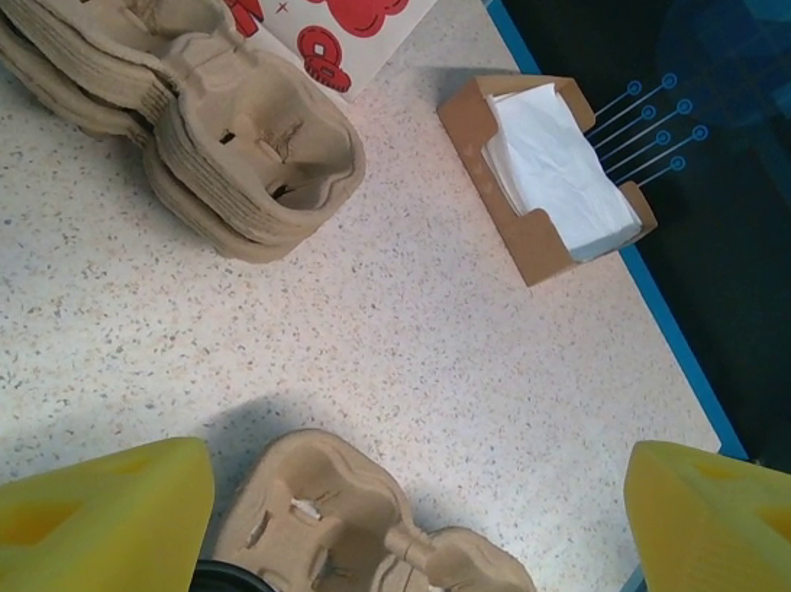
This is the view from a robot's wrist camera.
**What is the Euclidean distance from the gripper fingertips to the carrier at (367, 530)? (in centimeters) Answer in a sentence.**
The fingertips are 26.7 cm from the carrier at (367, 530).

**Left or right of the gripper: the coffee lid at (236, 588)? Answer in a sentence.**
I'm going with left.

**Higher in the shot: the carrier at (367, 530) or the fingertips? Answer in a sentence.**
The fingertips are higher in the shot.

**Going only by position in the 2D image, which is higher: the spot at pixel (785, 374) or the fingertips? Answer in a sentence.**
In the 2D image, the spot at pixel (785, 374) appears higher than the fingertips.

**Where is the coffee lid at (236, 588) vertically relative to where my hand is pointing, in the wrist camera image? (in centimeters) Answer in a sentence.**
Shift 11.2 cm down to line up.

